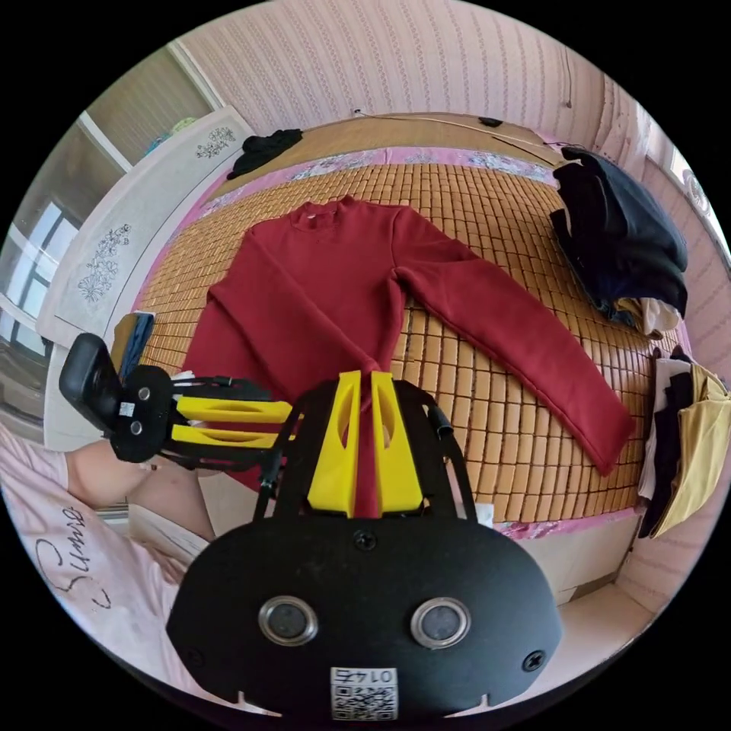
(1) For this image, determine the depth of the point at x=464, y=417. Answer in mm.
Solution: 246 millimeters.
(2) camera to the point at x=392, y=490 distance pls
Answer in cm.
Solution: 6.1 centimeters.
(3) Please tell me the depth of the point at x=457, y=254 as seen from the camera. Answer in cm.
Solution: 29.8 centimeters.
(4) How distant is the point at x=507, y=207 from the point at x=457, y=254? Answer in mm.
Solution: 243 millimeters.
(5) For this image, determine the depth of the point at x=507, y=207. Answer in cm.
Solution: 32.5 centimeters.
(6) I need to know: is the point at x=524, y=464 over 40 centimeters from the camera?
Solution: No.
